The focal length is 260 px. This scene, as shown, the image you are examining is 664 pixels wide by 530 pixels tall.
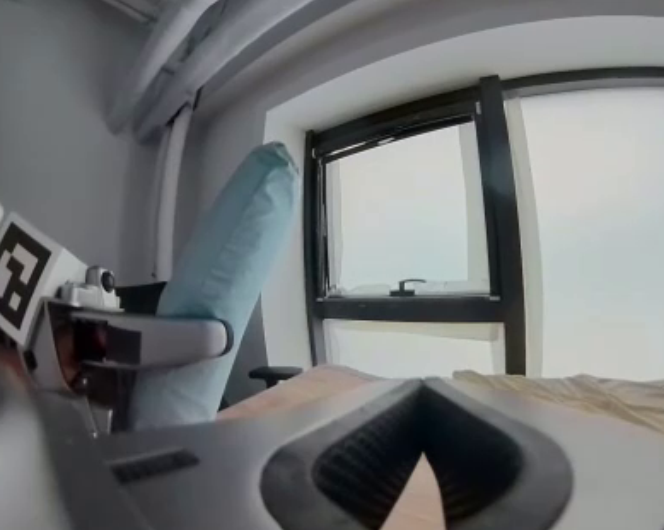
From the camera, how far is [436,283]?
1004 mm

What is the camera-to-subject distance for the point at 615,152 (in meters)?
0.506

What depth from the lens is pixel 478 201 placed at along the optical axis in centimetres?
86.8

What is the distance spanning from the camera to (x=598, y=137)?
0.543 meters

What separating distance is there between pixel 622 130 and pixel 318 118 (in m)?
1.345

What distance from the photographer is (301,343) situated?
124.7 centimetres

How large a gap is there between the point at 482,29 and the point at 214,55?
3.512 feet

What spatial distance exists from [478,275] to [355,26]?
45.12 inches

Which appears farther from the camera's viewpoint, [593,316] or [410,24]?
[410,24]

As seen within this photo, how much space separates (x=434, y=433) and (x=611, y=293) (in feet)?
3.376

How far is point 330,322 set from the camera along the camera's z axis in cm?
133.9

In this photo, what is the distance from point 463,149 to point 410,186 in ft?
0.922

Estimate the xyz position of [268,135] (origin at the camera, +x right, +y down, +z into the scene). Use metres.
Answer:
(-0.317, -0.586, 1.155)

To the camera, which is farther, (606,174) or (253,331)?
(253,331)

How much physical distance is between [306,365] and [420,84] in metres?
1.362

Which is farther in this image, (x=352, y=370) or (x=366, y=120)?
(x=366, y=120)

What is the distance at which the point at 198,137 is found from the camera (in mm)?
1589

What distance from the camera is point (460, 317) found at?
886 millimetres

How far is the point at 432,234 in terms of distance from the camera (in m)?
1.005

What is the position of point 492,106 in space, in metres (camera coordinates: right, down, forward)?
(0.564, -0.610, 0.732)

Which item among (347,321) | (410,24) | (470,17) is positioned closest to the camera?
(470,17)

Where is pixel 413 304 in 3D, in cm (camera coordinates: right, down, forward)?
(32.8, 16.6, 101.5)

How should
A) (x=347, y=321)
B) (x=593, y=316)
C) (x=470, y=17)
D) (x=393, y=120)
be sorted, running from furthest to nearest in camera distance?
(x=347, y=321) → (x=393, y=120) → (x=593, y=316) → (x=470, y=17)
